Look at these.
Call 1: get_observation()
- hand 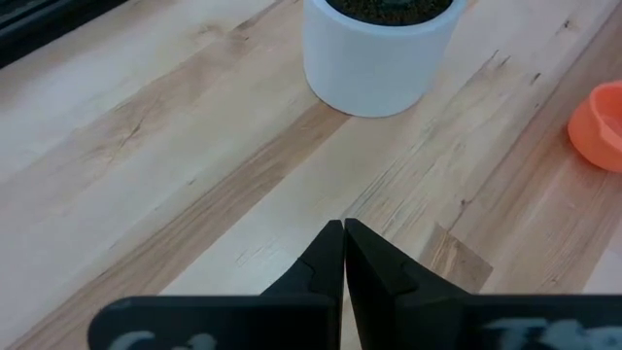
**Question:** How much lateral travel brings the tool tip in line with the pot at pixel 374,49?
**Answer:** The lateral move that lines the hand up with the pot at pixel 374,49 is 2 cm to the right.

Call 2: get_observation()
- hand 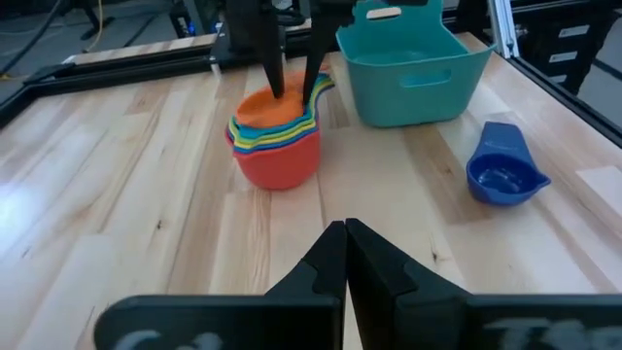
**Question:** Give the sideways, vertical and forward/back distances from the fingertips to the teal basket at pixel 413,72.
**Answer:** To touch the teal basket at pixel 413,72, the robot must shift its gripper 8 cm to the right, 5 cm up and 20 cm forward.

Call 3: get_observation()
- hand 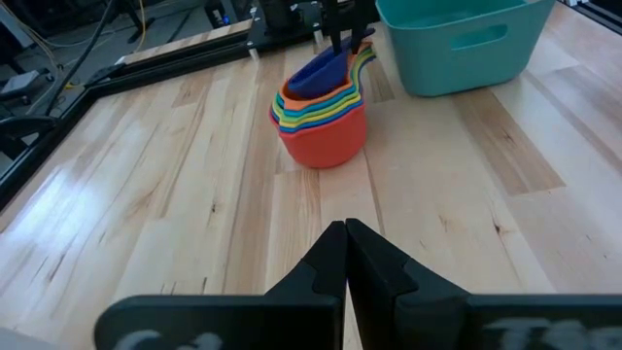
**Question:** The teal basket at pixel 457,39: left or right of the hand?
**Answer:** Relative to the gripper, the teal basket at pixel 457,39 is on the right.

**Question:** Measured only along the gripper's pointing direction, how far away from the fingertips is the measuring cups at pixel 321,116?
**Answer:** Depth-wise, along the approach, the measuring cups at pixel 321,116 lies in front of the fingers by 15 cm.

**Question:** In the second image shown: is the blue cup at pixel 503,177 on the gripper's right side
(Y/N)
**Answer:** Y.

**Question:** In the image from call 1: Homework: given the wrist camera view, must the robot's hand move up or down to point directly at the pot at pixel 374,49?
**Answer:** In the gripper's camera frame, the direction toward the pot at pixel 374,49 is up.

